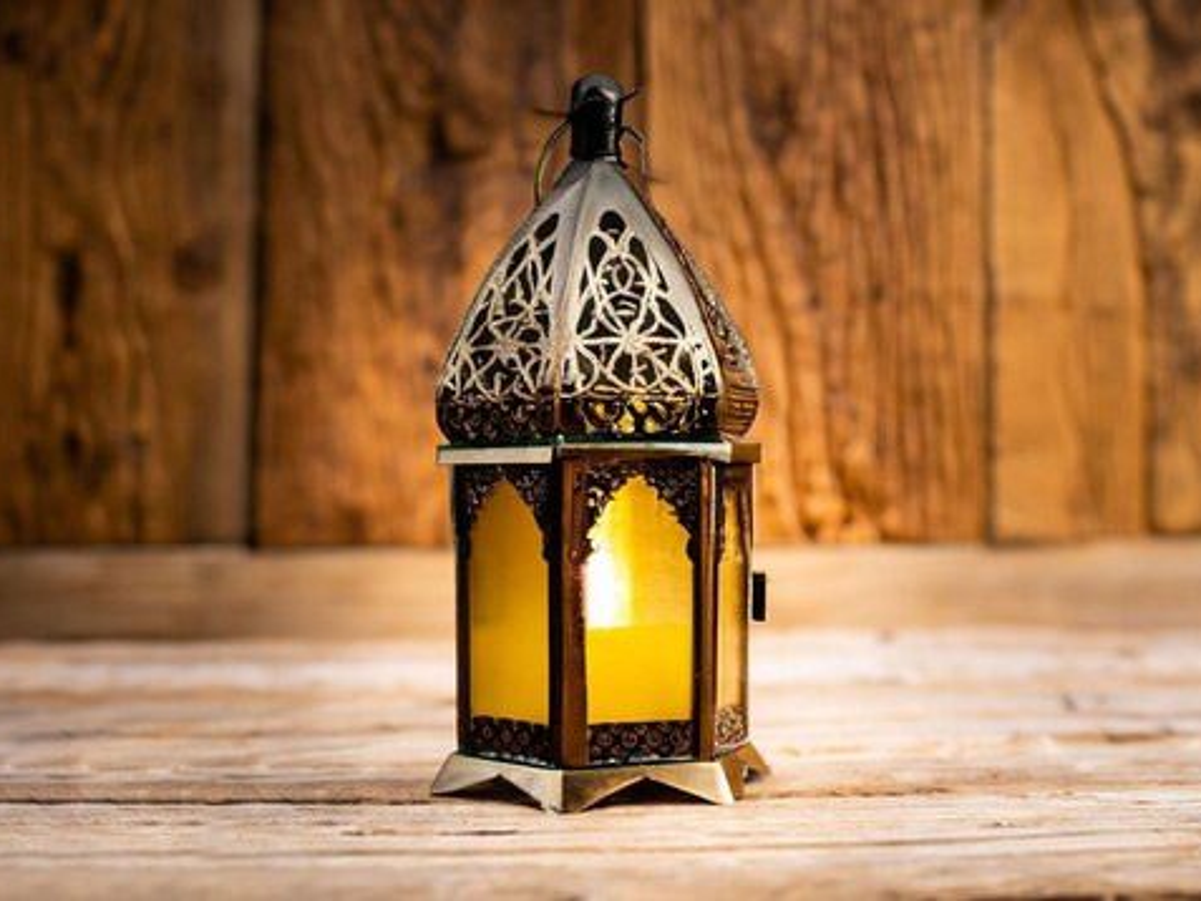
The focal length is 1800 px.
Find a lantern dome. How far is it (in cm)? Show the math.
Position in the image: (595, 315)
Opposite edges: (592, 436), (600, 76)
Span in the image = sqrt((600 - 592)^2 + (436 - 76)^2) = 360 px
Physical span: about 11.4 cm
Depth = focal length * physical span / span in the image = 1800 * 11.4 / 360 = 57.0 cm
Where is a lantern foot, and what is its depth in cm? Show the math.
Position in the image: (600, 778)
Opposite edges: (431, 786), (766, 771)
Span in the image = sqrt((766 - 431)^2 + (786 - 771)^2) = 335 px
Physical span: about 10.5 cm
Depth = focal length * physical span / span in the image = 1800 * 10.5 / 335 = 56.4 cm
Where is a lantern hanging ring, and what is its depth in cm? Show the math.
Position in the image: (567, 127)
Opposite edges: (535, 167), (635, 129)
Span in the image = sqrt((635 - 535)^2 + (167 - 129)^2) = 107 px
Physical span: about 4.1 cm
Depth = focal length * physical span / span in the image = 1800 * 4.1 / 107 = 69.0 cm
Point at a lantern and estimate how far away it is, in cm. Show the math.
Position in the image: (597, 499)
Opposite edges: (587, 76), (603, 796)
Span in the image = sqrt((603 - 587)^2 + (796 - 76)^2) = 720 px
Physical span: about 22.8 cm
Depth = focal length * physical span / span in the image = 1800 * 22.8 / 720 = 57.0 cm
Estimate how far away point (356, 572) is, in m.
0.92
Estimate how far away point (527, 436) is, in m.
0.56
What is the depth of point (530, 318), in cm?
57.1
